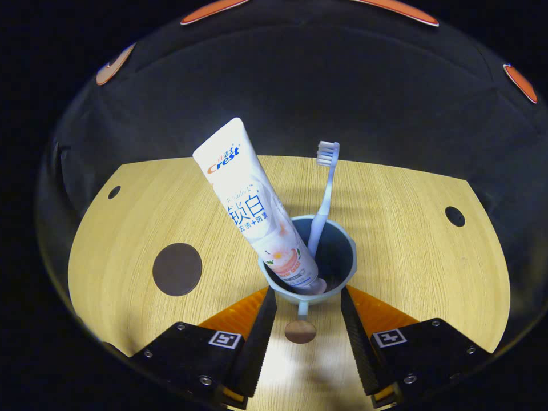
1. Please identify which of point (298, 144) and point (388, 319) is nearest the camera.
point (388, 319)
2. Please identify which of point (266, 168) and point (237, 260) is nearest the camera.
point (237, 260)
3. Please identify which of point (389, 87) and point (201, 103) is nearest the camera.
point (389, 87)
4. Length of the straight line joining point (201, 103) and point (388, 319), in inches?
15.6
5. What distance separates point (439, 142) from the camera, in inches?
8.0
